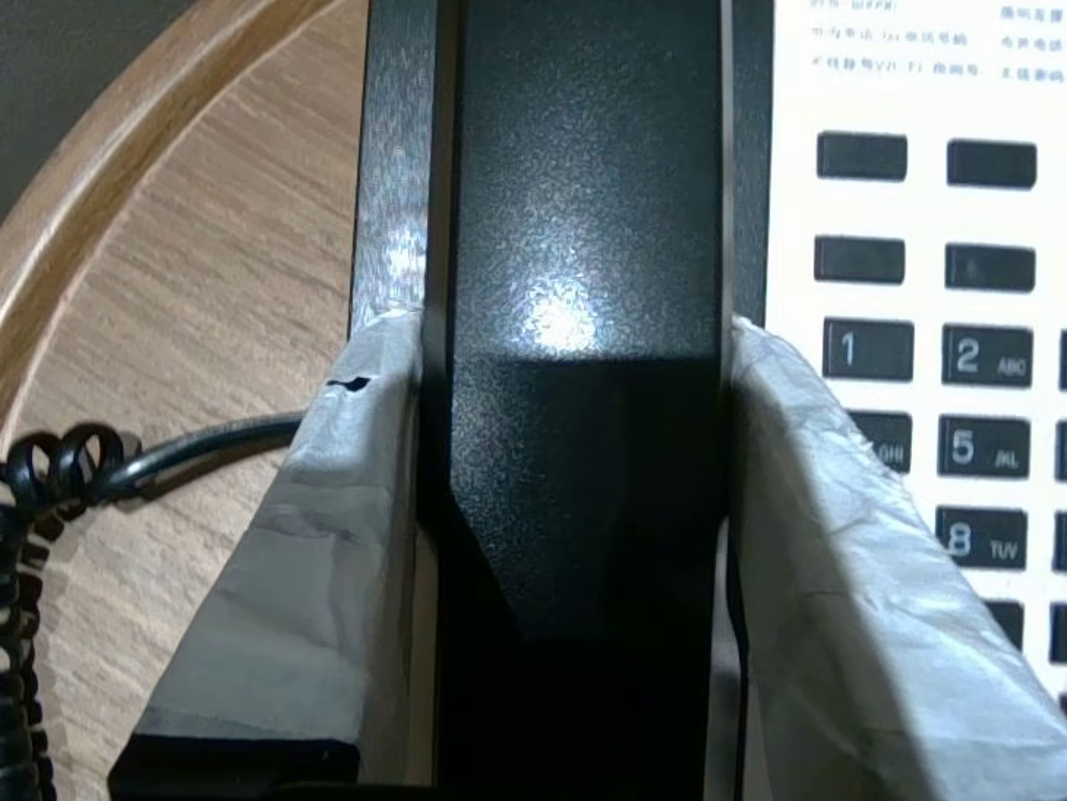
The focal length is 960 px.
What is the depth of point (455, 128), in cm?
10.5
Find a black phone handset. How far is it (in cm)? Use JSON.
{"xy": [581, 218], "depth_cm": 10.2}
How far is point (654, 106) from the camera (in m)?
0.104
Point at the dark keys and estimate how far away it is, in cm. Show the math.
Location: (982, 355)
Opposite edges: (943, 354), (1032, 358)
Size in pixels = sqrt((1032 - 943)**2 + (358 - 354)**2) = 89 px
Actual size ~ 1.5 cm
Depth = focal length * actual size / size in pixels = 960 * 1.5 / 89 = 16.2 cm
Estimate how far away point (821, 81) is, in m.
0.165
